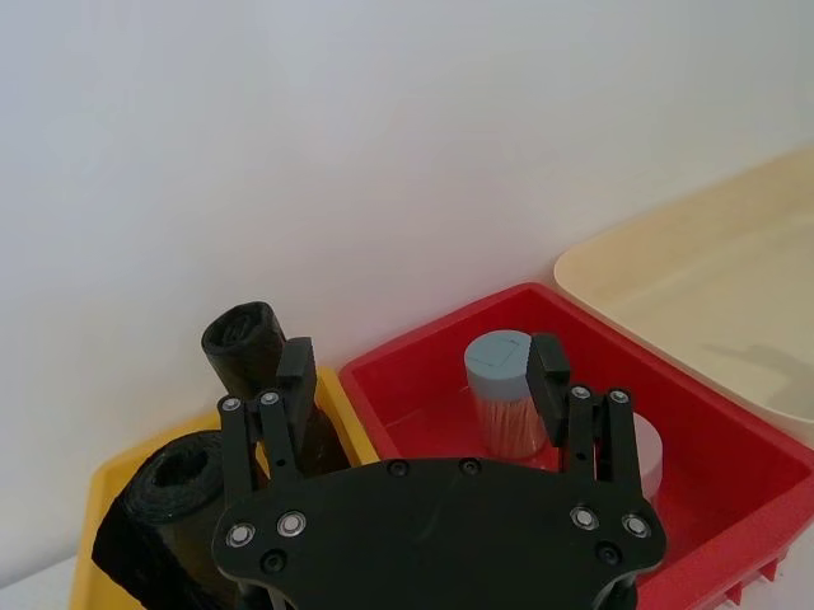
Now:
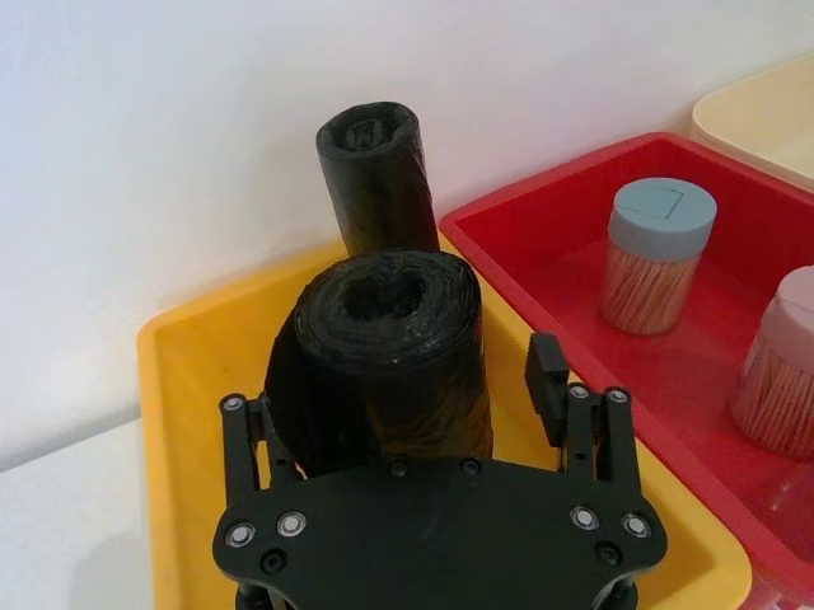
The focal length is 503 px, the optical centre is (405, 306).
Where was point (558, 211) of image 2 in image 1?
[448, 354]
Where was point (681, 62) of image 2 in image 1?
[541, 229]
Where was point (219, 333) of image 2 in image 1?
hidden
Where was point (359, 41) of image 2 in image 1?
[256, 250]
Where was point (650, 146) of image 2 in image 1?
[521, 296]
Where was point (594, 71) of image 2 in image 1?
[462, 244]
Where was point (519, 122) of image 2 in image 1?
[403, 288]
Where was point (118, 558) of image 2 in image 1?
out of view
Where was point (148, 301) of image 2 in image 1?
[101, 449]
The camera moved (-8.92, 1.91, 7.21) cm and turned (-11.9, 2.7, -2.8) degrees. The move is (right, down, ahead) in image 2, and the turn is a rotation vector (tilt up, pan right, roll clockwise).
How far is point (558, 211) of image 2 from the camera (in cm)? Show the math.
Match in image 1: (448, 354)
Lens distortion: small
Without the rotation = (448, 354) rotated by (11.9, -2.7, 2.8) degrees = (424, 251)
Shift in x = 424 - 558 = -134 px
Pixels from centre = 424 - 405 = 19 px
Depth = (focal length · move right - pixels from centre · move ahead) / shift = (503 · (-8.92) - 19 · 7.21) / (-134) = (-4486.76 - 136.99) / (-134) = -4623.75 / (-134) = 34.5 cm
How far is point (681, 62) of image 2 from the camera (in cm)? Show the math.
Match in image 1: (541, 229)
Lens distortion: small
Without the rotation = (541, 229) rotated by (11.9, -2.7, 2.8) degrees = (529, 125)
Shift in x = 529 - 681 = -152 px
Pixels from centre = 529 - 405 = 124 px
Depth = (focal length · move right - pixels from centre · move ahead) / shift = (503 · (-8.92) - 124 · 7.21) / (-152) = (-4486.76 - 894.04) / (-152) = -5380.8 / (-152) = 35.4 cm
